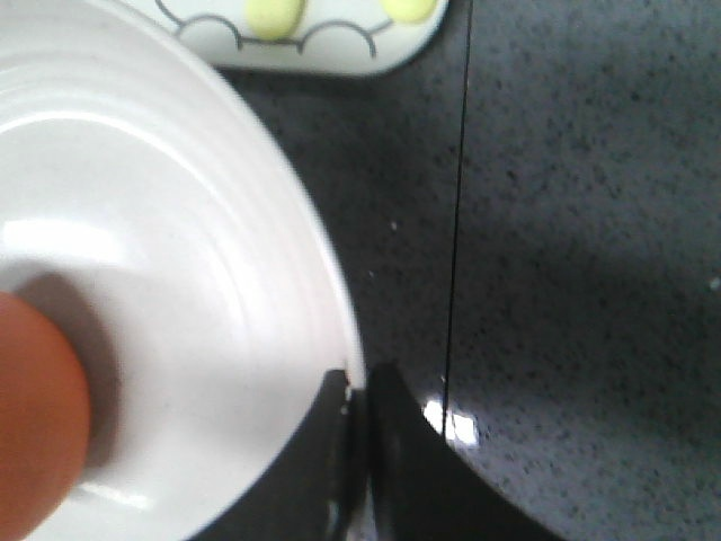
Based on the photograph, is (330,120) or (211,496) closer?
(211,496)

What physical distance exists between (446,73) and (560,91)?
0.042 m

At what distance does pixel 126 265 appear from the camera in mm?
144

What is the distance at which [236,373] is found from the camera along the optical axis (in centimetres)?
13.9

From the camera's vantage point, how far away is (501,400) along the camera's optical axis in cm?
20.6

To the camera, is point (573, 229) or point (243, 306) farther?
point (573, 229)

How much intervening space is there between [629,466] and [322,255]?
0.150 m

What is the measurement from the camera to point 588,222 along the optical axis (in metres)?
0.202

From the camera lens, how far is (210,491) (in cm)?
14.3

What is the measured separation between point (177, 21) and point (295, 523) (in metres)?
0.225

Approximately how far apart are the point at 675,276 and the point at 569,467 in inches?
3.04

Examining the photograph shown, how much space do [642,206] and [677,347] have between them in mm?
51

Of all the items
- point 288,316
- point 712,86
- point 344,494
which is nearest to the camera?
point 344,494

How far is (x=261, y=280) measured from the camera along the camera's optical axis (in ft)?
0.432

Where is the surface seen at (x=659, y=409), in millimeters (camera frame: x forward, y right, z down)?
(195, 105, 53)

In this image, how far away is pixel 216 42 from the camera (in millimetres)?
230

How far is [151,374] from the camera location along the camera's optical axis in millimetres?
147

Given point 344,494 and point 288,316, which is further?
point 288,316

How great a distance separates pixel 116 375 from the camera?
150mm

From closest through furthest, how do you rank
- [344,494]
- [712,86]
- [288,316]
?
[344,494] < [288,316] < [712,86]

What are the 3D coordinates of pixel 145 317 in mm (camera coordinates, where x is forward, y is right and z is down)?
(145, -55, 16)

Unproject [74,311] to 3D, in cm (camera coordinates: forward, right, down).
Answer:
(15.1, -7.6, 1.5)

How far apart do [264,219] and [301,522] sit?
0.076 metres
